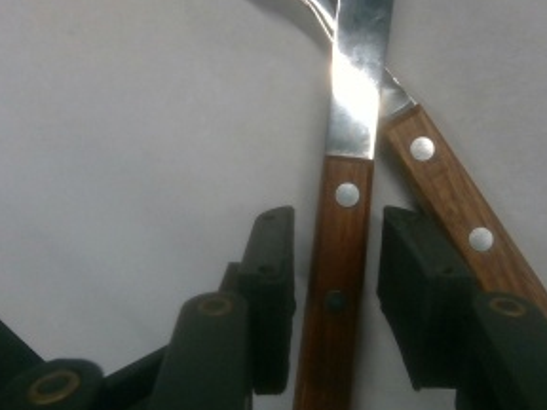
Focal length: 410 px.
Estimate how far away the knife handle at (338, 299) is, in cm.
10.9
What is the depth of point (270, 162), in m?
0.118
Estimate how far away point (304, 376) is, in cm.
10.6
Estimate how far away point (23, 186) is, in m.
0.123
